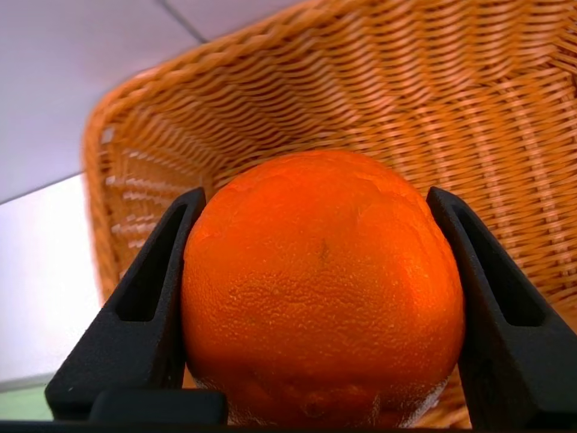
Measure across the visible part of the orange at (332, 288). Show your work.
True span ≈ 5.9 cm
Edge pixels: (182, 290), (460, 288)
Apparent span = √((460 - 182)² + (290 - 288)²) = 278 px
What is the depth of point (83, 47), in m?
0.184
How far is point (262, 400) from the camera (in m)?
0.076
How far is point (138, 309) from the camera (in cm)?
8.7
